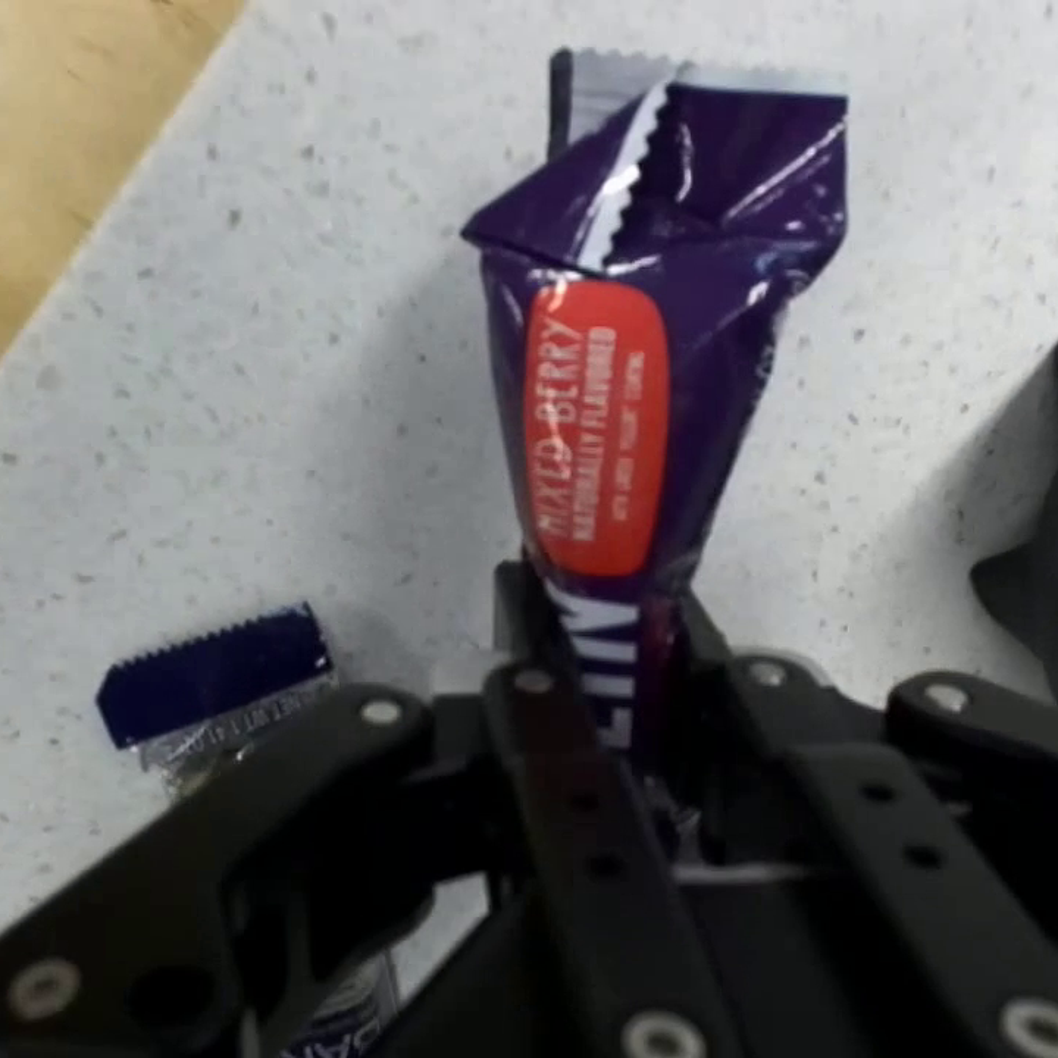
Operator: How broad is the red label located at (x=597, y=328)?
Robot: 1.7 centimeters
